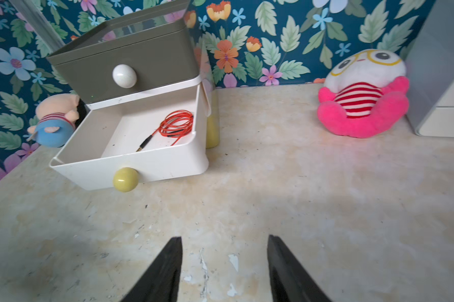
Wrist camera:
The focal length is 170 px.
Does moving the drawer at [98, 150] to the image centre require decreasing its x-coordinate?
no
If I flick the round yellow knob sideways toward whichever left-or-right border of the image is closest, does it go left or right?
left
